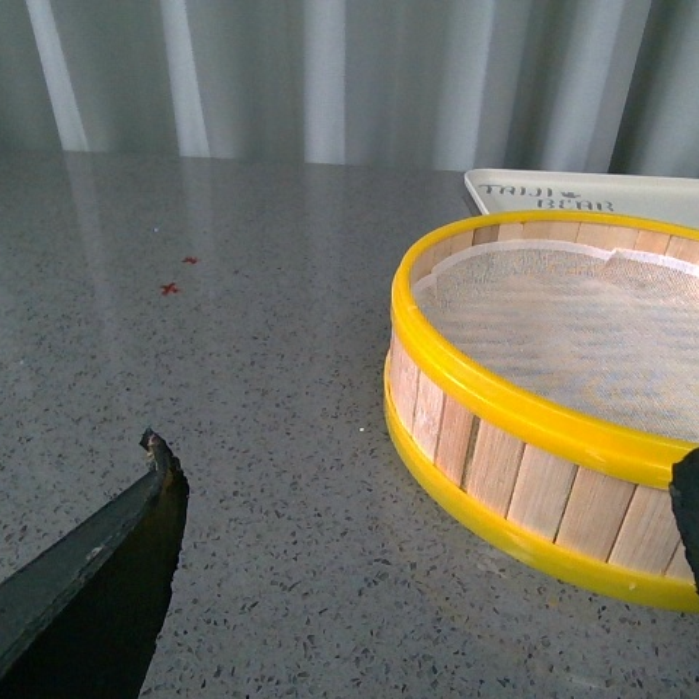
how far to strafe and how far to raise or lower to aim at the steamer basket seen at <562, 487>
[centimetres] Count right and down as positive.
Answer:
(5, 7)
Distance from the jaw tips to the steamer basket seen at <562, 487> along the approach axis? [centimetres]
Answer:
7
